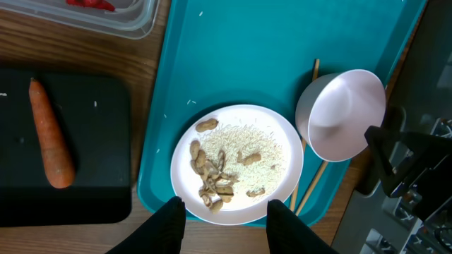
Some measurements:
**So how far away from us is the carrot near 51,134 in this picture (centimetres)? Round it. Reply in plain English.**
The carrot near 51,134 lies at roughly 26 centimetres from the camera.

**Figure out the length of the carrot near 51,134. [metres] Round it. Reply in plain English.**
From one end to the other, the carrot near 51,134 is roughly 0.12 metres.

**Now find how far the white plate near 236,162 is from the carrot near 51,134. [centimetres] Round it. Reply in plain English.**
The distance of the carrot near 51,134 from the white plate near 236,162 is about 22 centimetres.

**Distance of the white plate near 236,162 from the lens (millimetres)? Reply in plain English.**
Looking through the camera, the white plate near 236,162 is about 314 millimetres away.

